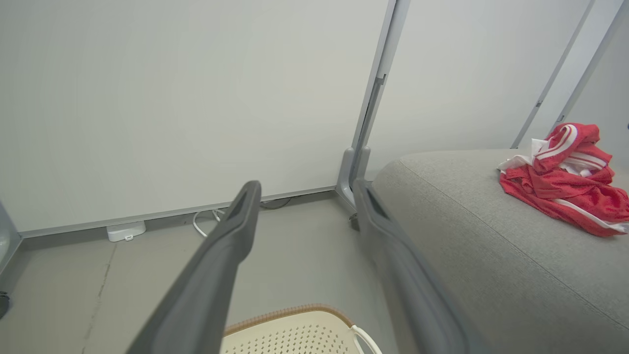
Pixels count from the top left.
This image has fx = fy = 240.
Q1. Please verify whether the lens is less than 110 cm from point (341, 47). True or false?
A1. true

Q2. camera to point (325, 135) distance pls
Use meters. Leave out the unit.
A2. 0.801

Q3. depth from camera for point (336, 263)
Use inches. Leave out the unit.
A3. 28.2

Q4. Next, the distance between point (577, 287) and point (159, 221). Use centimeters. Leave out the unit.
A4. 96.5

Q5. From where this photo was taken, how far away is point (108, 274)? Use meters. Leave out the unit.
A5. 0.571

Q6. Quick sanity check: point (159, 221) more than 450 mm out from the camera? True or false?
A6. true

